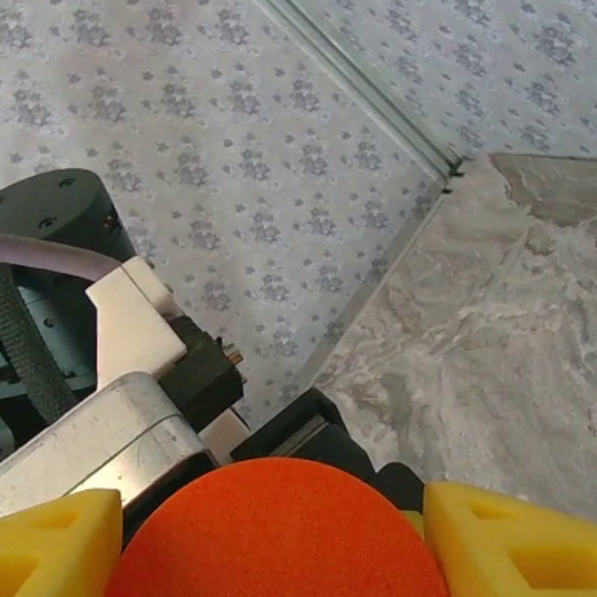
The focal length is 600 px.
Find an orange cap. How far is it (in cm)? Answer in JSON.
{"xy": [273, 557], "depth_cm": 7.8}
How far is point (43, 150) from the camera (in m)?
0.714
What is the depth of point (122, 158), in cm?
74.8
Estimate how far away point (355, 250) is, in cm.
89.5
